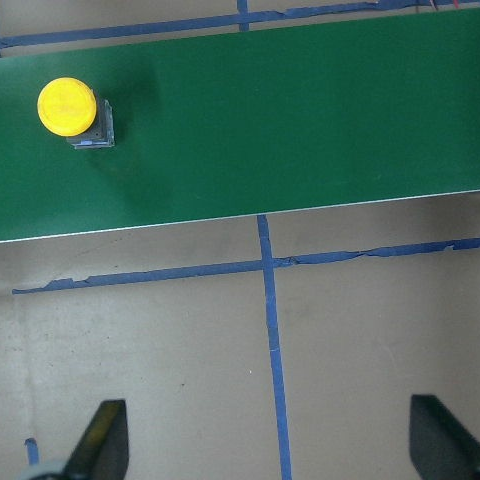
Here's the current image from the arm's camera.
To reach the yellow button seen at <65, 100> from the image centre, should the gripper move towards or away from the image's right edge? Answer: Away from.
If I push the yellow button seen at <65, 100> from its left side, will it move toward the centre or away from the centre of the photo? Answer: Toward the centre.
